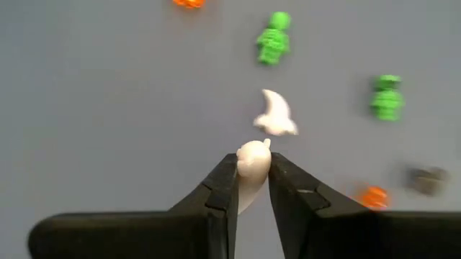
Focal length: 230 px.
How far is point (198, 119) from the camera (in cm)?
15.9
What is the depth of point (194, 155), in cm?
15.9
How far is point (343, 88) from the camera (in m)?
0.180
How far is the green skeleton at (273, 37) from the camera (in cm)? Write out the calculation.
Physical size ≈ 2.1 cm
Edges: (258, 37), (288, 38)
Size in the image = √((288 − 258)² + (38 − 37)²) = 30 px
Depth = focal length × physical size ÷ size in the image = 230 × 2.1 ÷ 30 = 16.1 cm
